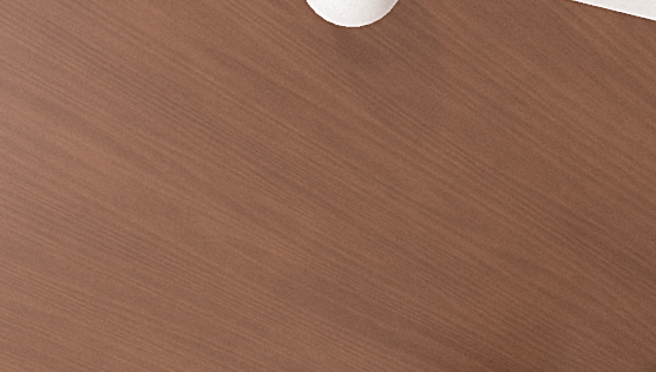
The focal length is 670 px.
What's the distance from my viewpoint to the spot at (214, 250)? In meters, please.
It's 0.478 m away.
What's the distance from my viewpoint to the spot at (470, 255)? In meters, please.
It's 0.475 m away.
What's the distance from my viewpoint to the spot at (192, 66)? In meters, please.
It's 0.399 m away.
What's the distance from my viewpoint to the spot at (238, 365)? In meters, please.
It's 0.547 m away.
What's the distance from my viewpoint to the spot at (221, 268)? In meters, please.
It's 0.487 m away.
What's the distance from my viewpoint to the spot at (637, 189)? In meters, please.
It's 0.439 m away.
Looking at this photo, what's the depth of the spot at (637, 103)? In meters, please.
0.403 m from the camera.
